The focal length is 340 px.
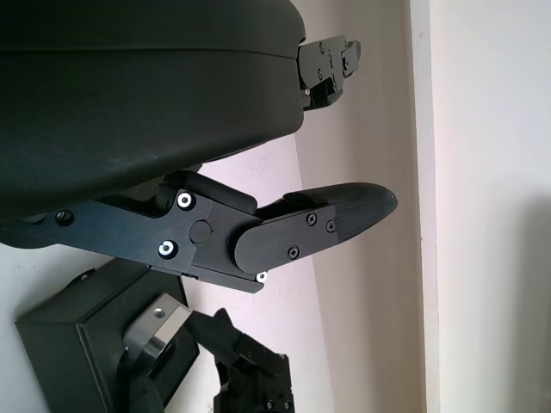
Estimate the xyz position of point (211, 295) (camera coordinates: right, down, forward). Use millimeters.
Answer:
(-58, 84, 309)

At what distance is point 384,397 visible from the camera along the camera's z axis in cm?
72.4

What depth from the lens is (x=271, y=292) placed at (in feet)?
1.459

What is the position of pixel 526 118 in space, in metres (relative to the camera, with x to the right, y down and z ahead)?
(0.365, -0.124, 0.486)

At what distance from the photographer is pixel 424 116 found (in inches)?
19.38

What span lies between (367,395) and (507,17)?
735mm

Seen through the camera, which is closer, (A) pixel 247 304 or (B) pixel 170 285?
(B) pixel 170 285

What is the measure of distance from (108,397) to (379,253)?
0.524 metres

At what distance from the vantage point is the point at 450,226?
0.568m

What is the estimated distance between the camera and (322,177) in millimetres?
576

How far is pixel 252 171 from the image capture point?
403mm

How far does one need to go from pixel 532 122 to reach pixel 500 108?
0.049 m

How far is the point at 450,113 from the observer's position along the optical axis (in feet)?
1.665

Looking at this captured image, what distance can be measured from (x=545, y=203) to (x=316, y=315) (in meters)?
0.424

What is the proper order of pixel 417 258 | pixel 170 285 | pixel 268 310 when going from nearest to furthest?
1. pixel 170 285
2. pixel 268 310
3. pixel 417 258

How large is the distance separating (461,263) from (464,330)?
0.477ft

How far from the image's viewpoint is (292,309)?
52.3 cm

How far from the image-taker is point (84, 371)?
0.471 feet

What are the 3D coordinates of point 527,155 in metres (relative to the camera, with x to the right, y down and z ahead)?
(0.378, -0.072, 0.502)

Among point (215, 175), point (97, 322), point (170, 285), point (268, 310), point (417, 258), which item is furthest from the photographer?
point (417, 258)

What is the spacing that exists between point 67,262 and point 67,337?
0.048m

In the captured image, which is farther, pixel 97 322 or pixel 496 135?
pixel 496 135

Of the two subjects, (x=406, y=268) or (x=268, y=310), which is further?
(x=406, y=268)
